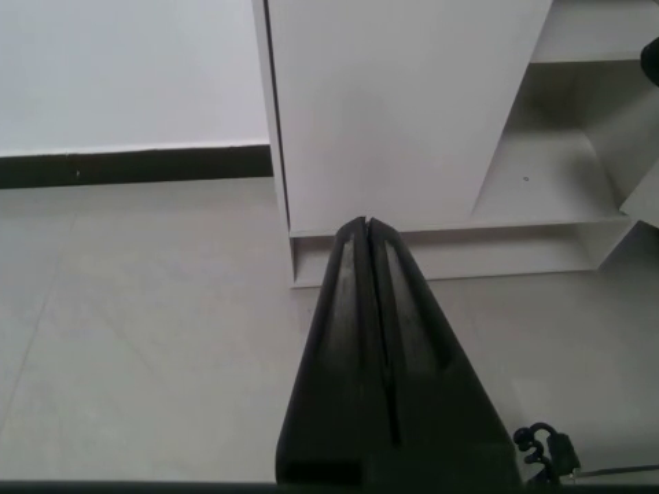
Input: From the camera, how far is the spot at [589, 434]?
A: 64.3 centimetres
B: 287.6 centimetres
C: 136.0 centimetres
Output: A
Input: From the camera, how far is the spot at [626, 305]?
A: 125.5 centimetres
B: 204.0 centimetres
C: 77.2 centimetres
D: 331.8 centimetres
Output: C
Input: From the camera, how far is the spot at [6, 459]?
A: 134.5 centimetres
B: 88.7 centimetres
C: 58.5 centimetres
Output: C
Input: From the camera, how far is the spot at [622, 199]?
A: 43.6 centimetres
B: 68.4 centimetres
Output: B
Input: From the camera, how far is the spot at [328, 176]?
A: 32.6 centimetres
B: 96.0 centimetres
C: 164.6 centimetres
D: 55.9 centimetres
Output: D
Input: From the camera, how far is the spot at [179, 406]?
A: 63.4 centimetres
B: 32.1 centimetres
Output: A
Input: how far away is the spot at [229, 190] from the camera in this shot
A: 41.0 centimetres
B: 87.9 centimetres
Output: B
Input: What's the as-the-crow-flies distance from the spot at [589, 434] to the spot at [229, 190]?
A: 123.5 centimetres
B: 73.5 centimetres
Output: B
